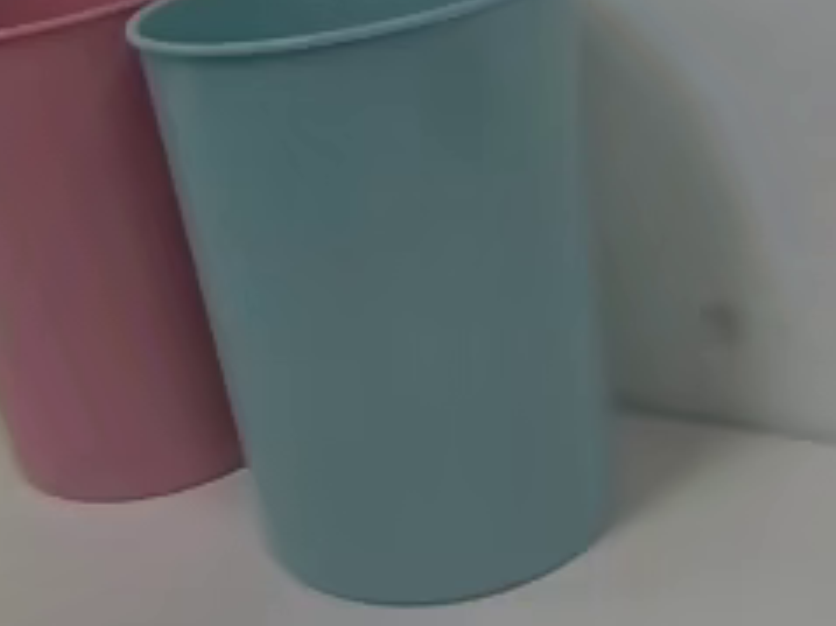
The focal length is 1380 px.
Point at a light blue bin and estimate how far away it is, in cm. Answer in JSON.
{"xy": [386, 208], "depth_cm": 45.2}
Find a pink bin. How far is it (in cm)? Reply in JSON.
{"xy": [36, 145], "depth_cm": 56.0}
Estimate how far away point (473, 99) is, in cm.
44.2
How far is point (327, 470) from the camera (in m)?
0.506
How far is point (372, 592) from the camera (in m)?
0.523
